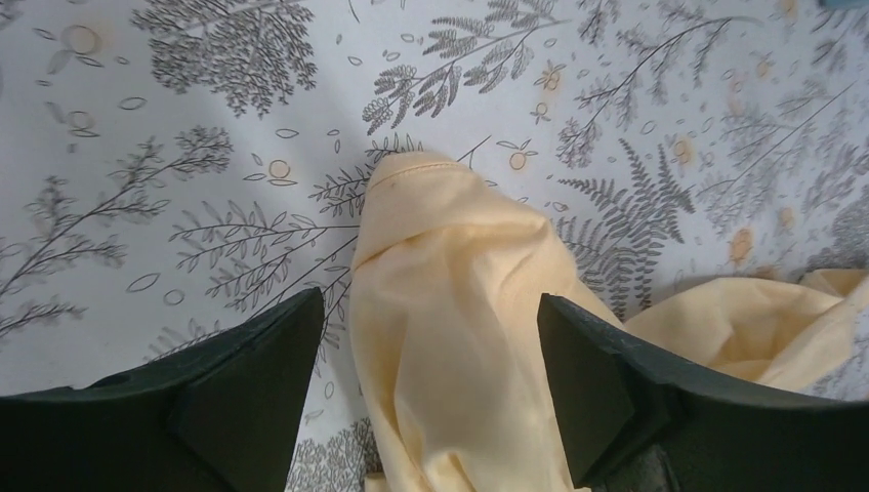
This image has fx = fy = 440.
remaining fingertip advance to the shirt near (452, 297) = 0.009 m
